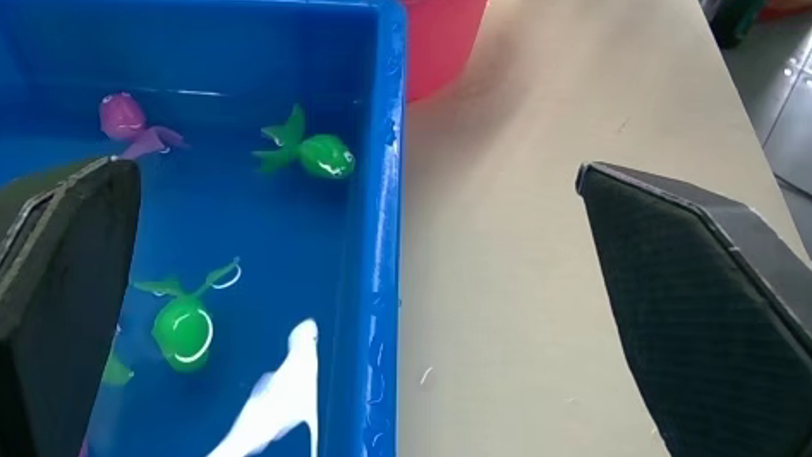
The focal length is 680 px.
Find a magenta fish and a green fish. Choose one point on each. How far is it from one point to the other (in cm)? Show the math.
Magenta fish: at (124, 122), depth ≈ 27.1 cm
Green fish: at (321, 153), depth ≈ 25.5 cm
Offset across the image ≈ 8.1 cm
Depth offset = 27.1 - 25.5 = 1.6 cm
Distance = √(offset across the image² + depth offset²) = √(8.1² + 1.6²) = 8.3 cm
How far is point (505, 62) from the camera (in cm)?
33.2
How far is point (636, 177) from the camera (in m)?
0.090
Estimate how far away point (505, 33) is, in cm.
34.6
